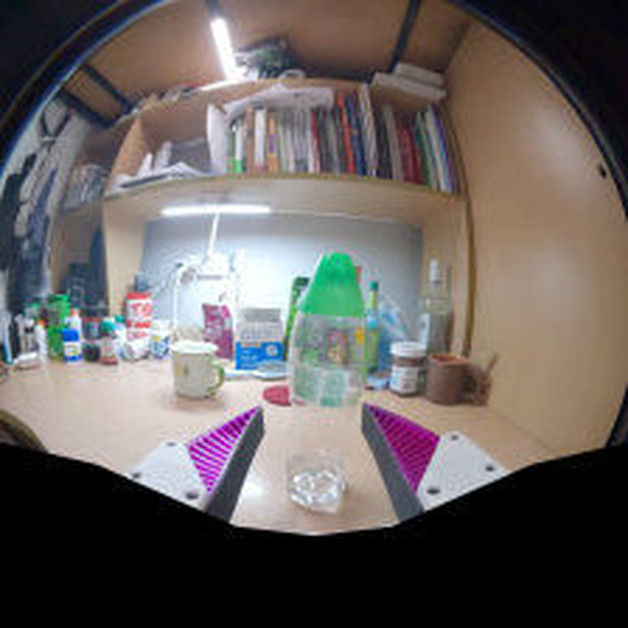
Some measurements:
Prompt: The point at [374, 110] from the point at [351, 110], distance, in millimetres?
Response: Around 70 mm, point to point.

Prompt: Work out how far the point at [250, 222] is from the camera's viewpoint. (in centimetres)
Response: 83.4 cm from the camera.

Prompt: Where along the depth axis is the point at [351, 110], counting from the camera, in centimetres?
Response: The depth is 45.8 cm.

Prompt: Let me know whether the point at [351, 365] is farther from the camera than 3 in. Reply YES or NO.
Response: YES

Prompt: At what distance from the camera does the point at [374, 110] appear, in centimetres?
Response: It's 46.9 cm away.

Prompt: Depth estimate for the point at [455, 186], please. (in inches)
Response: The point at [455, 186] sits about 18.4 in away.

